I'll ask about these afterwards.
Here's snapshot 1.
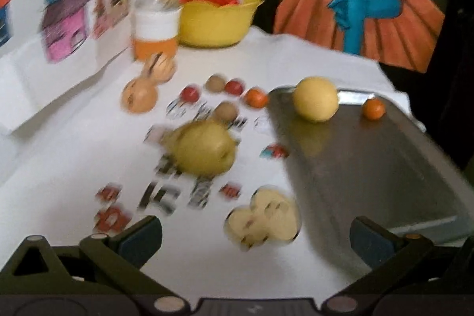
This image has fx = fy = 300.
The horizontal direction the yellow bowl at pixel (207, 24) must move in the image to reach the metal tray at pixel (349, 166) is right.
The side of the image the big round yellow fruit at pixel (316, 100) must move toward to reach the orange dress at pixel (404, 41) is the right.
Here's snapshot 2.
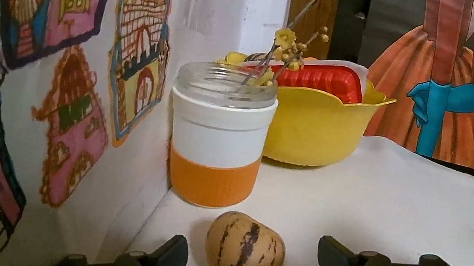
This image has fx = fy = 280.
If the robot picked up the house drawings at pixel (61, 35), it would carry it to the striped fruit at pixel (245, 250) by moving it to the right in the frame.
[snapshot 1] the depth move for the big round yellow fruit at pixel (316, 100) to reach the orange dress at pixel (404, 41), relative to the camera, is farther
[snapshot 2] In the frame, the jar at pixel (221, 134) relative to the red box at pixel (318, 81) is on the left.
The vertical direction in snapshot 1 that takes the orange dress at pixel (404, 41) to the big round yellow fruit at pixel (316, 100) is down.
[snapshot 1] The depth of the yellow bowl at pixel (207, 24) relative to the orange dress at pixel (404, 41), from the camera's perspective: closer.
